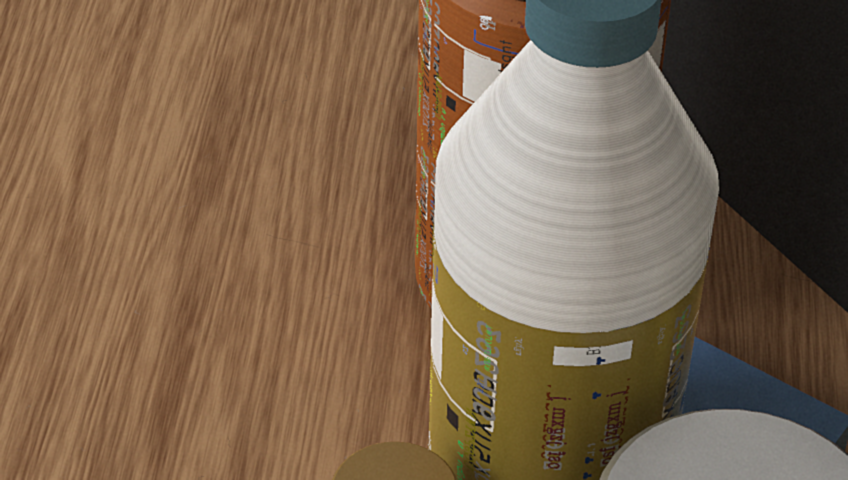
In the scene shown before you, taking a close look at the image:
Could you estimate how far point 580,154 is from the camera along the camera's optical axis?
0.441m

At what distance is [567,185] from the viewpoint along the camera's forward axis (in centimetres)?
44.3

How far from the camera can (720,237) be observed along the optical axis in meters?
0.651

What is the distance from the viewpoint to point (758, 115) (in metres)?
0.626

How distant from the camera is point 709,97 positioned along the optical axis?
2.120 ft

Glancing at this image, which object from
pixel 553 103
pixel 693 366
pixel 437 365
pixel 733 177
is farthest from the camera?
pixel 733 177

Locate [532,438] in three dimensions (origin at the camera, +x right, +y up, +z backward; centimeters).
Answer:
(2.7, -5.0, -49.2)

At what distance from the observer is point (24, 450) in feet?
1.914

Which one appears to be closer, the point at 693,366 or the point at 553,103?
the point at 553,103

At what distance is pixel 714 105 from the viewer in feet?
2.117

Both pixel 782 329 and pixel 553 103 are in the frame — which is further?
pixel 782 329

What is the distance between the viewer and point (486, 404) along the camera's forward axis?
1.613ft

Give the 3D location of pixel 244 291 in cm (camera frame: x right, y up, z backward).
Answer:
(-5.8, -1.7, -63.1)

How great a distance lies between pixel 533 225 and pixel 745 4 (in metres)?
0.191

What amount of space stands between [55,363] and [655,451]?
224 mm

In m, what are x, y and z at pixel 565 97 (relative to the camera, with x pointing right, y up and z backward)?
(0.032, 0.032, -0.438)

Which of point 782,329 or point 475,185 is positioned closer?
point 475,185

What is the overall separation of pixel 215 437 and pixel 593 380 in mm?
155

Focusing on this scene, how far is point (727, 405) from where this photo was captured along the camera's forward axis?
0.577 m

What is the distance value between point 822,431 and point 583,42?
7.63 inches

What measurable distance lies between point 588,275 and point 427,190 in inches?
5.69

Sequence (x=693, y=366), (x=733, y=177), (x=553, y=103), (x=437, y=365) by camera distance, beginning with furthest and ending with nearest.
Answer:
(x=733, y=177), (x=693, y=366), (x=437, y=365), (x=553, y=103)

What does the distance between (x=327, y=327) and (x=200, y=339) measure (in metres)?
0.040
